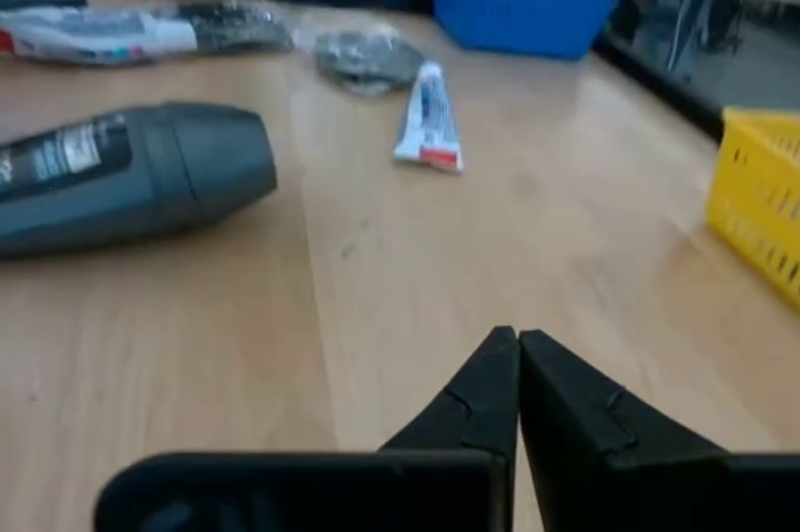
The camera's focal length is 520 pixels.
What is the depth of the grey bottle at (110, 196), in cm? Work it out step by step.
Real span: about 4.3 cm
Edges: (94, 117), (120, 240)
Apparent span = sqrt((120 - 94)^2 + (240 - 117)^2) = 126 px
Distance = focal length * real span / apparent span = 520 * 4.3 / 126 = 17.7 cm
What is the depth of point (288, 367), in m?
0.159
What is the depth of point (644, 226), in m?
0.270
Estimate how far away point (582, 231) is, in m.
0.255
